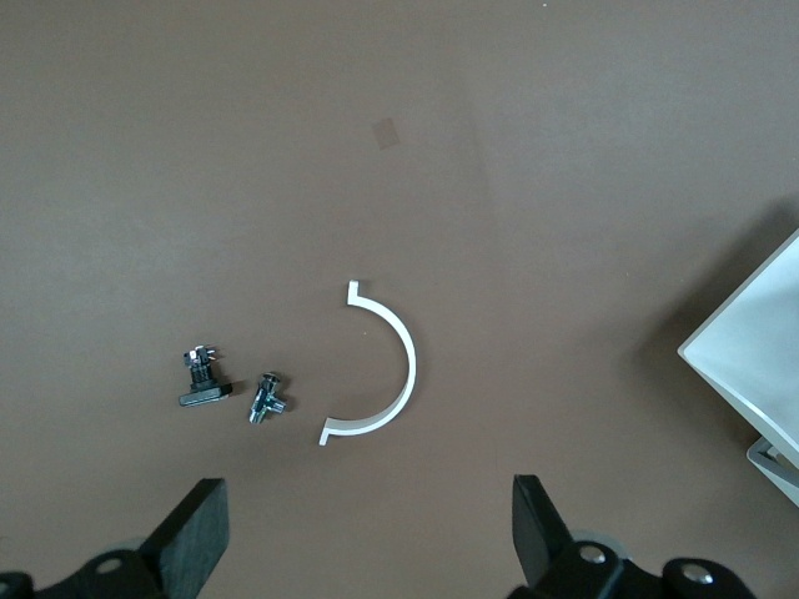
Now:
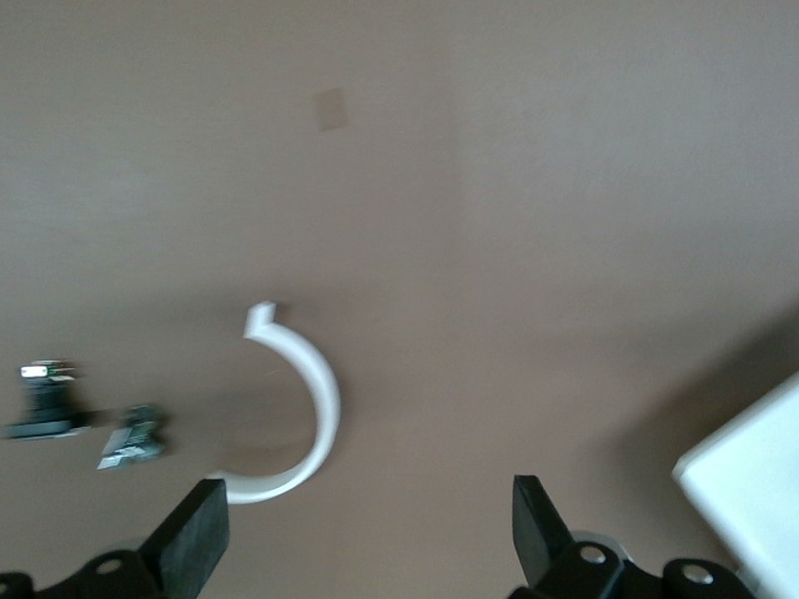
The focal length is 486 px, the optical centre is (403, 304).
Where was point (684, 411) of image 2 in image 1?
[684, 322]
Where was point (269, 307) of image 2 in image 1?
[357, 284]
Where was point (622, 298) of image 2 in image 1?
[620, 241]
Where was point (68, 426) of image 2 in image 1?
[218, 392]
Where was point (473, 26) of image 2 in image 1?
[480, 61]
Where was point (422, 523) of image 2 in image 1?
[492, 439]
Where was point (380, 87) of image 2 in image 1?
[419, 114]
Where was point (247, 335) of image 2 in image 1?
[344, 305]
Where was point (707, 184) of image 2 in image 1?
[669, 147]
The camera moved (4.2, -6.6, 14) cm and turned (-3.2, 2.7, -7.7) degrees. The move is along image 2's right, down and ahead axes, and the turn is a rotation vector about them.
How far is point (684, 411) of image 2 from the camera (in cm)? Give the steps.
In image 1: (684, 322)
Lens distortion: small
Corrected for the turn = (684, 322) rotated by (3.2, -2.7, 7.7) degrees = (651, 330)
Parallax in y = 330 - 411 = -81 px
Pixels from centre = 330 - 304 = 26 px
Depth = (focal length · move down - pixels from centre · move ahead) / parallax = (486 · (-6.6) - 26 · 14) / (-81) = (-3207.6 - 364) / (-81) = -3571.6 / (-81) = 44.1 cm
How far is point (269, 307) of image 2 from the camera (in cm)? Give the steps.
In image 1: (357, 284)
Lens distortion: small
Corrected for the turn = (357, 284) rotated by (3.2, -2.7, 7.7) degrees = (339, 249)
Parallax in x = 339 - 269 = 70 px
Pixels from centre = 339 - 403 = -64 px
Depth = (focal length · move right - pixels from centre · move ahead) / parallax = (486 · 4.2 - (-64) · 14) / 70 = (2041.2 - (-896)) / 70 = 2937.2 / 70 = 42.0 cm
